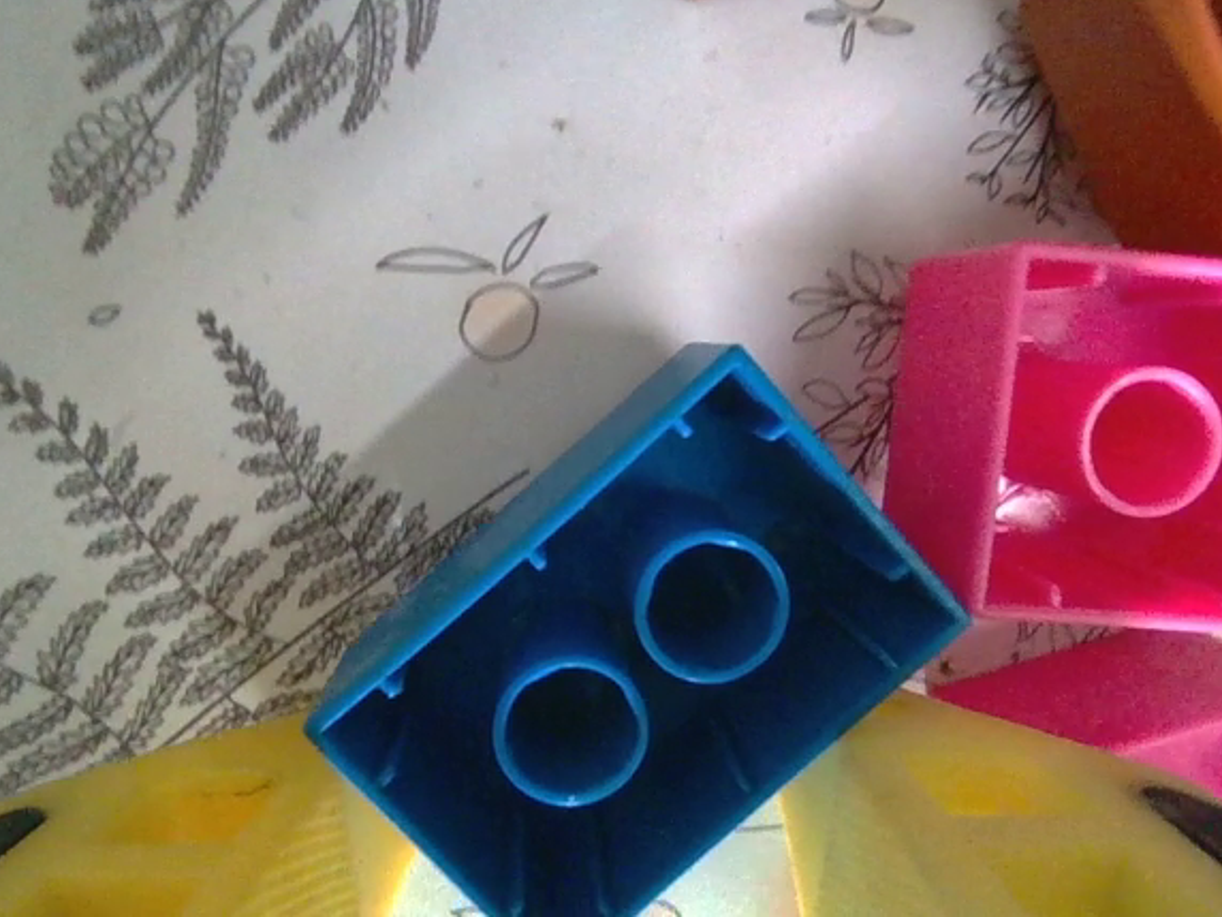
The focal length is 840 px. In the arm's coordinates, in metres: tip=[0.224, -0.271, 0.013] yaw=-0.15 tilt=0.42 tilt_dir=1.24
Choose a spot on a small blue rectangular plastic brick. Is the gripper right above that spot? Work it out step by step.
Small blue rectangular plastic brick: pixel (688, 605)
Where the gripper would land: (587, 709)
Offset right in the image ≈ 0.010 m
Offset up in the image ≈ 0.014 m
Image right, in the arm's axes = (cos(yaw), sin(yaw)) = (cos(-0.15), sin(-0.15)) = (0.989, -0.149)
Image up, in the arm's axes = (-sin(yaw), cos(yaw)) = (0.149, 0.989)
Move = offset right × image right + offset up × image up = 0.010 × (0.989, -0.149) + 0.014 × (0.149, 0.989) = (0.012, 0.012) m
New position = tip + move = (0.224, -0.271) + (0.012, 0.012) = (0.236, -0.259) m
Distance to move = √(0.012² + 0.012²) = 0.017 m
Lined up (within 0.02 m)? 0.017 < 0.02, so yes
